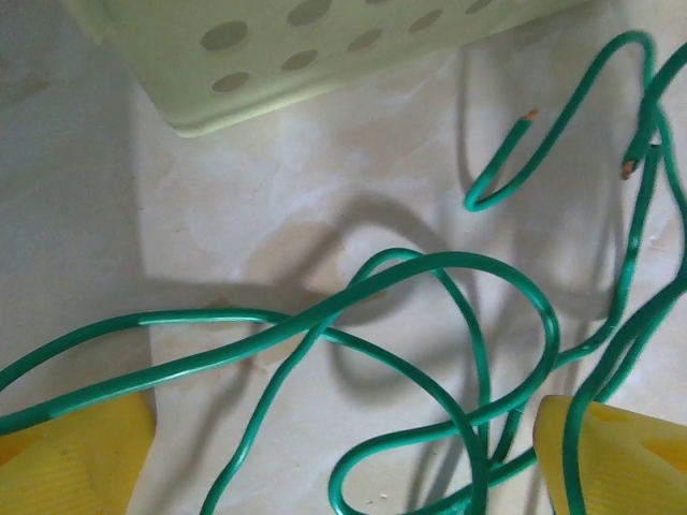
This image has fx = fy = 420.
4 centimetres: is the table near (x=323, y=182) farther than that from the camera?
Yes
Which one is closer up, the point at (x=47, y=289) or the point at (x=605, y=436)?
The point at (x=605, y=436)
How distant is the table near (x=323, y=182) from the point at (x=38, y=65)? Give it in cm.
7.2 centimetres
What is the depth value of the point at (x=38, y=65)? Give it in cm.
9.8 centimetres
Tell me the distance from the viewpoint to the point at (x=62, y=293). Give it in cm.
9.4 centimetres
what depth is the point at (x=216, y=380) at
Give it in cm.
9.7 centimetres
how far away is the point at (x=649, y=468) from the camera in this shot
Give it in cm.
6.2 centimetres
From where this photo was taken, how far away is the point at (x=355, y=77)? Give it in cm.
10.7 centimetres
